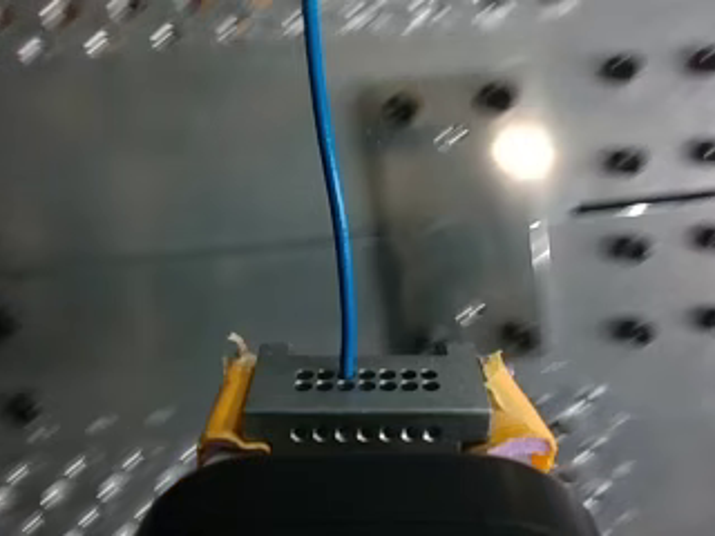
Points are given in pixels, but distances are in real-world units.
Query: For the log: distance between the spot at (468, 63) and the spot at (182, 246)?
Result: about 0.109 m
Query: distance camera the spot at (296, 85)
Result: about 0.213 m
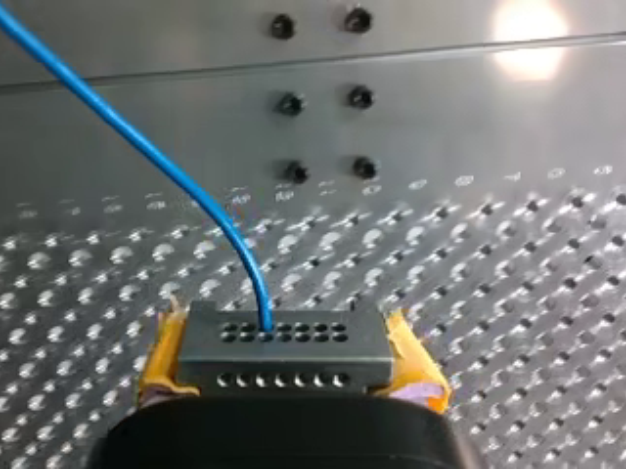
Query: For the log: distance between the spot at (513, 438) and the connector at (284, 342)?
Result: about 0.248 m
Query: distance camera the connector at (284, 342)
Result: about 0.114 m
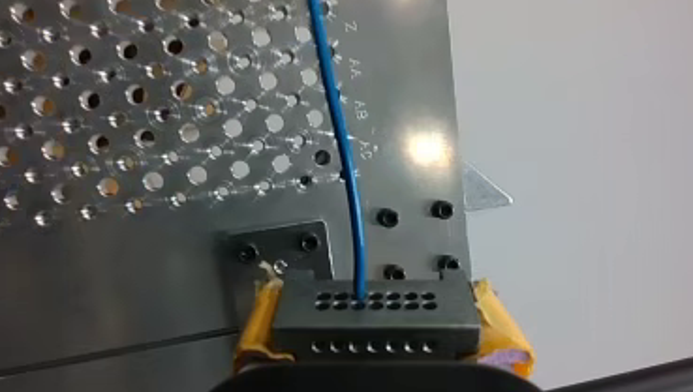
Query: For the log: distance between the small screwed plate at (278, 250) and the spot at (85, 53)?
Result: about 0.125 m
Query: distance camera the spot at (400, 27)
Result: about 0.281 m
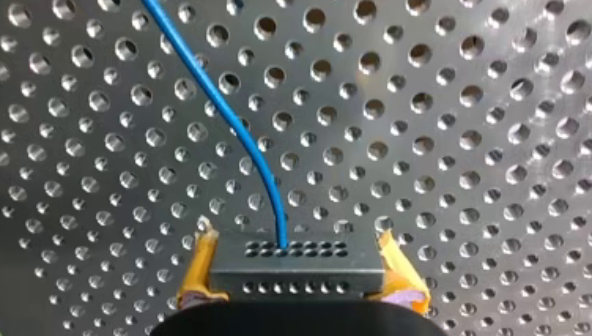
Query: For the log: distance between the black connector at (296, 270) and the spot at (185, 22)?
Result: about 0.128 m
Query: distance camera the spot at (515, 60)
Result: about 0.195 m
